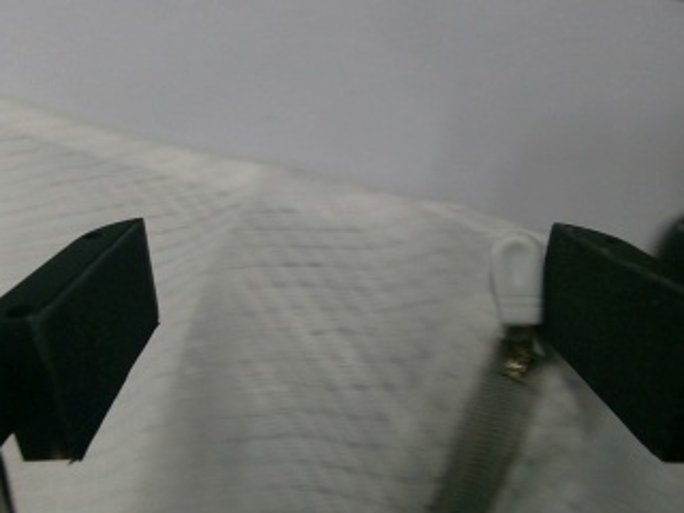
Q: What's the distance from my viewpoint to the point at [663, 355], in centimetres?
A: 7.1 cm
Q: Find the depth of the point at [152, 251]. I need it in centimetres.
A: 16.1 cm
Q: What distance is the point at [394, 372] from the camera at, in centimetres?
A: 15.1 cm
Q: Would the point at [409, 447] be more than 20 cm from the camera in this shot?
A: Nope
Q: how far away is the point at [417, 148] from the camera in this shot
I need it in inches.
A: 7.2 in
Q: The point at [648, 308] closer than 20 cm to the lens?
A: Yep
